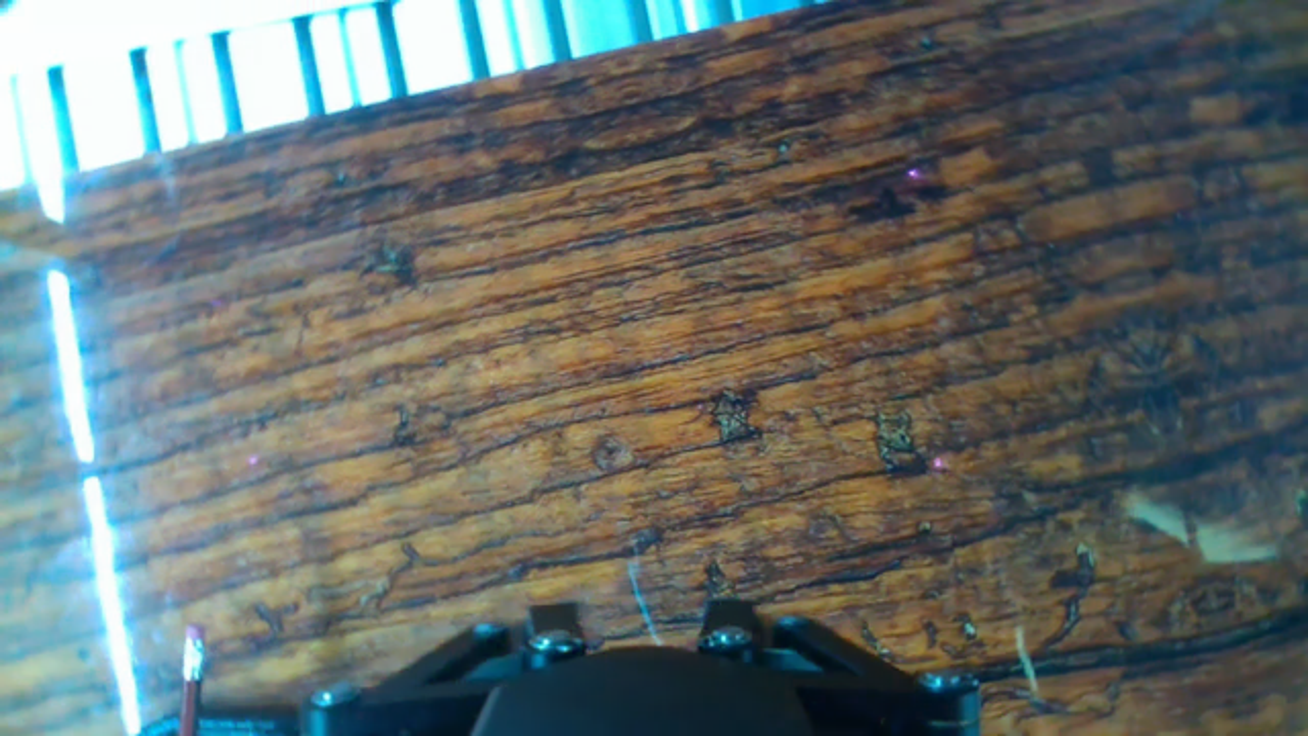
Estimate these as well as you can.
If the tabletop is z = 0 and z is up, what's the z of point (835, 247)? Approximately 0.0 cm.
